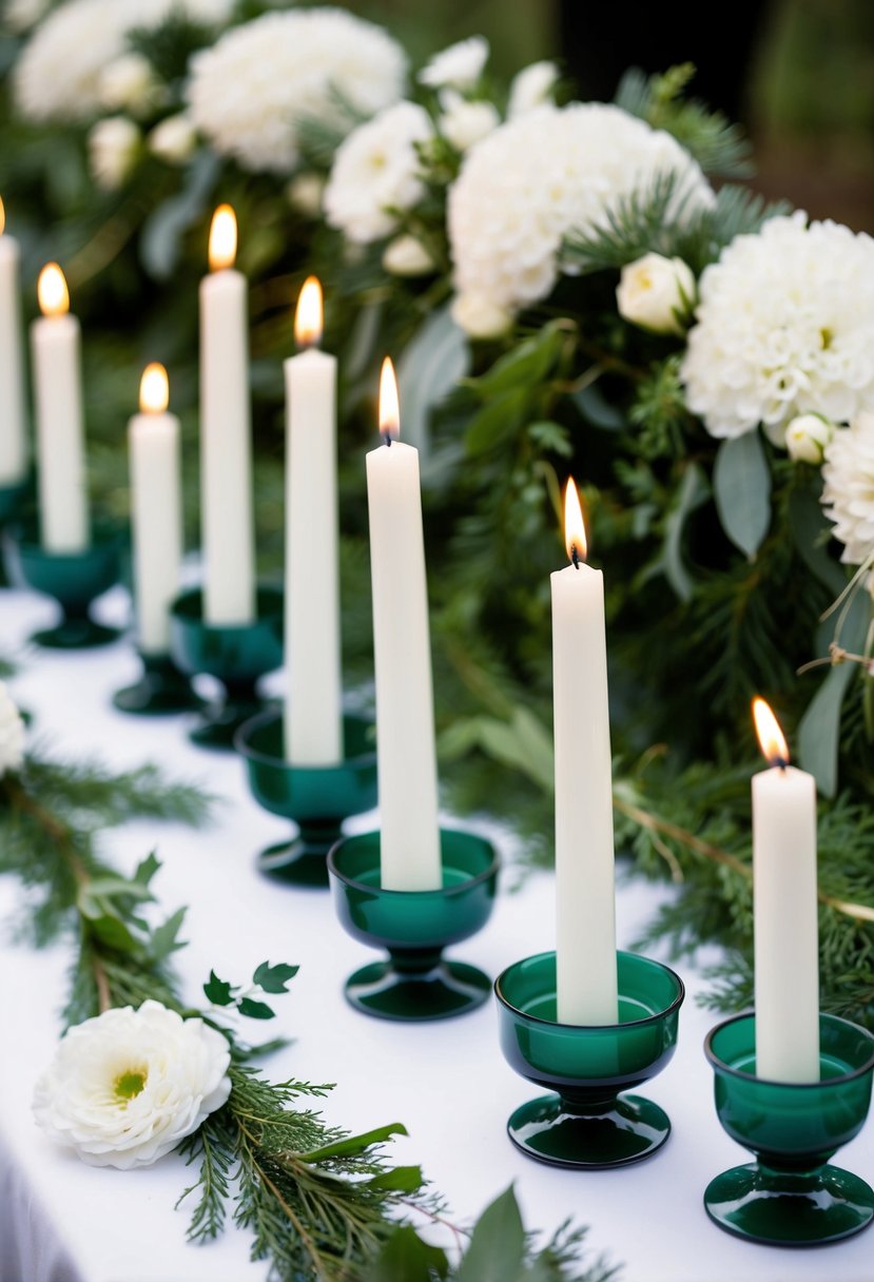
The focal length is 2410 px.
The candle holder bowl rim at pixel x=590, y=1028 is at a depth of 78.9 centimeters.
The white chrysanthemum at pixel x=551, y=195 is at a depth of 108.3 centimeters.
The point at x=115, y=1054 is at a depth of 83.8 centimeters.
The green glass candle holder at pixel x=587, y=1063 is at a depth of 79.5 centimeters.
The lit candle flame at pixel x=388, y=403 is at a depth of 88.4 centimeters.
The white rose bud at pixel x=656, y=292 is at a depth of 102.2 centimeters.
